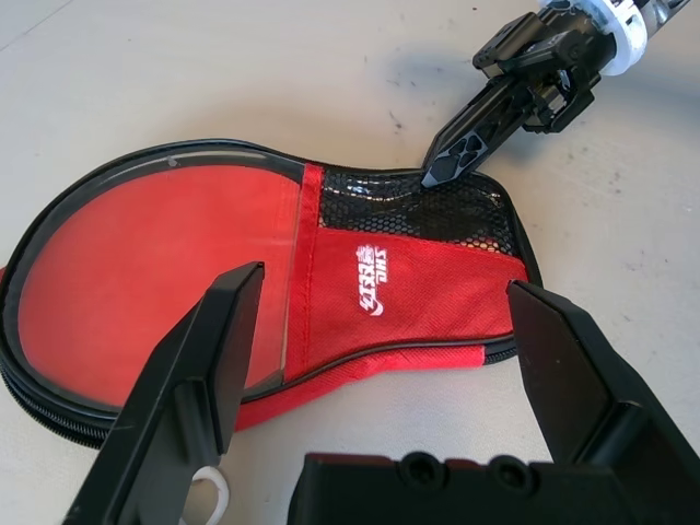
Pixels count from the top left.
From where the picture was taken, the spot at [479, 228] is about 23.1 cm away.
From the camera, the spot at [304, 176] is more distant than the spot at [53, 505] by 7.1 cm.
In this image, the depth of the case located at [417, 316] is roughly 20.6 cm.
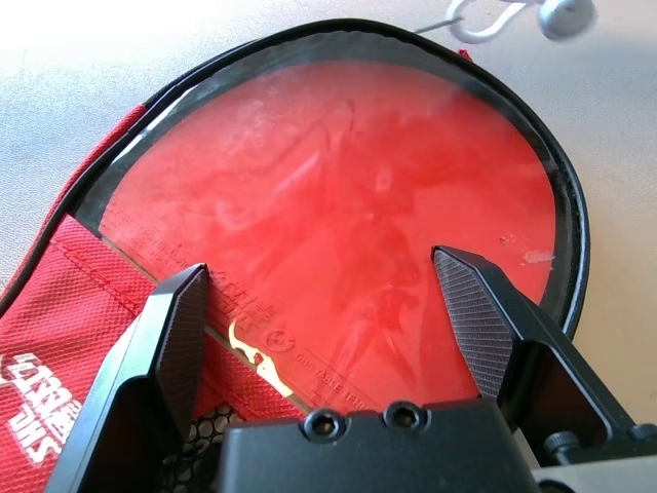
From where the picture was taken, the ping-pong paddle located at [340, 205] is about 14.2 cm away.
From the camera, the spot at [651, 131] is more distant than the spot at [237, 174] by 2.8 cm.
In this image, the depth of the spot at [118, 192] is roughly 14.2 cm.
